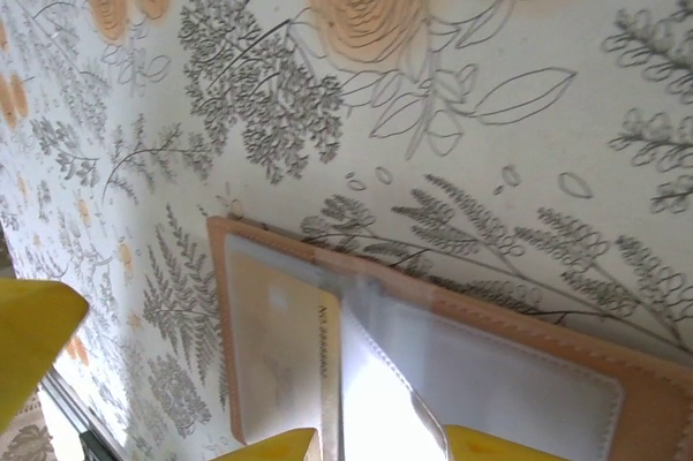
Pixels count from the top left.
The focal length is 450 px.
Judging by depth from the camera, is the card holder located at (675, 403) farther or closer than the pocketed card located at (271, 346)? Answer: closer
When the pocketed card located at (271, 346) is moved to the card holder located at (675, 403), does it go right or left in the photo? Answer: right
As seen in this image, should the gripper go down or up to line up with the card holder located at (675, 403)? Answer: up
